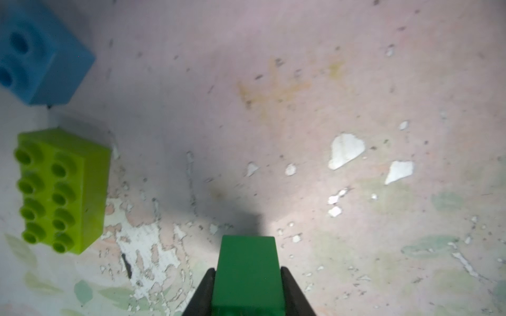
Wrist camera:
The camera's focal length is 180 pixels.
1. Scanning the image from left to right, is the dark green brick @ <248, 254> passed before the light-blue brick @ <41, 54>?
No.
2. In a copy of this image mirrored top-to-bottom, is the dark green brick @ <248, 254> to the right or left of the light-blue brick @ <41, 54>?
Right.
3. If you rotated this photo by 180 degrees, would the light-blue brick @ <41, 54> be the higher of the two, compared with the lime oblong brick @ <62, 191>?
No.
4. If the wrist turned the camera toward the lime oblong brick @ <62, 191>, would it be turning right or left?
Left.
